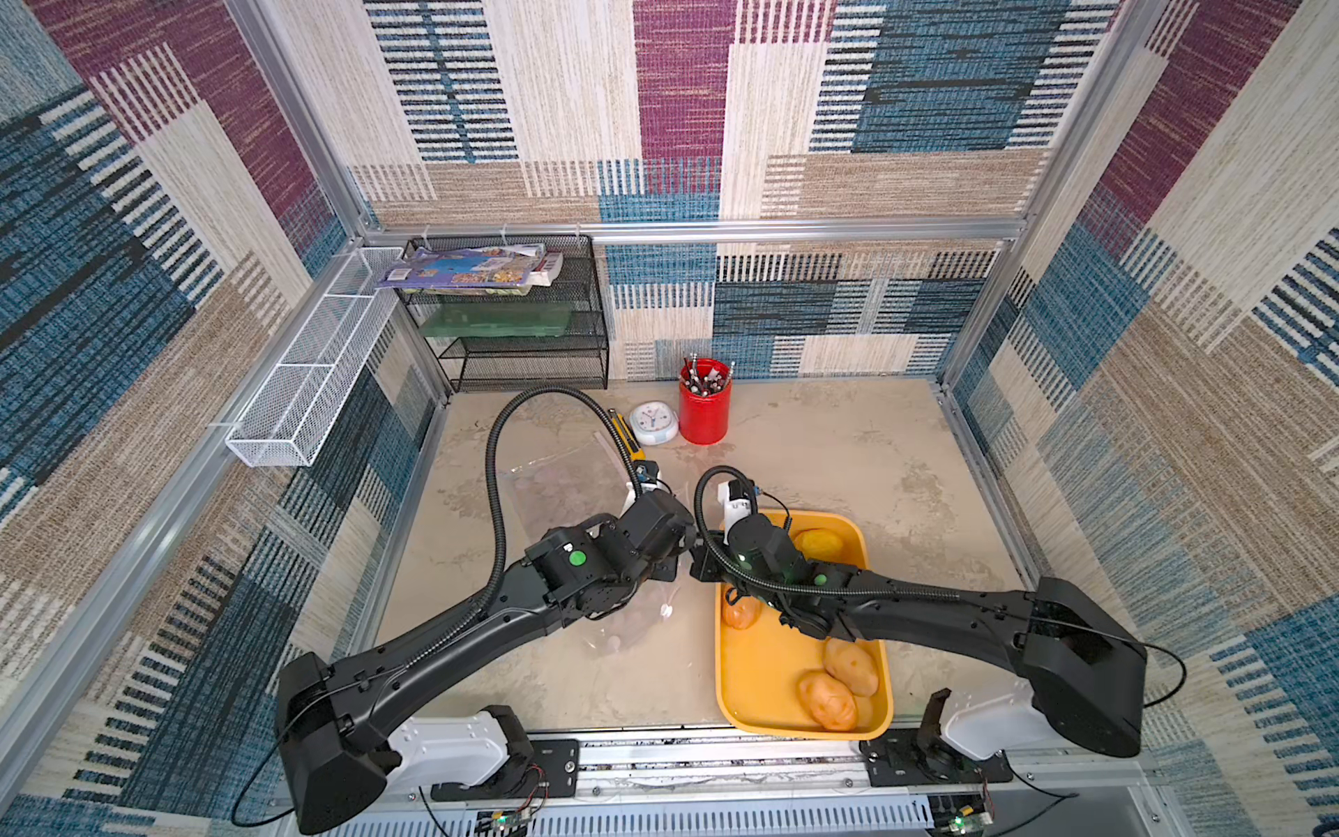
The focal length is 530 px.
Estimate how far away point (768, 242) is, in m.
1.011
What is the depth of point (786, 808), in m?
0.720
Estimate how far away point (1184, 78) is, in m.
0.678
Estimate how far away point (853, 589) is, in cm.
58.8
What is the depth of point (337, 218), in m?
0.903
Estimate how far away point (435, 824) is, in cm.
70.4
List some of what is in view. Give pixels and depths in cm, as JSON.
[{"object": "green tray in rack", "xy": [470, 318], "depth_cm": 100.1}, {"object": "black wire shelf rack", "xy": [547, 334], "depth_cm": 95.6}, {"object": "white round clock", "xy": [651, 423], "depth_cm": 111.6}, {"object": "red ribbed pen cup", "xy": [704, 397], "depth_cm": 101.1}, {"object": "colourful book on rack", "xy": [492, 268], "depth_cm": 83.3}]
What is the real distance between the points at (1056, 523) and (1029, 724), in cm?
55.6
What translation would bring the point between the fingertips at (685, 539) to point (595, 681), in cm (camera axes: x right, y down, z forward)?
-14.1, 22.3, 0.7
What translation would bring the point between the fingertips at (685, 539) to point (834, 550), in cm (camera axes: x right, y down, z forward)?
25.7, 3.7, 9.1
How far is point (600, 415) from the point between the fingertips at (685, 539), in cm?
29.1
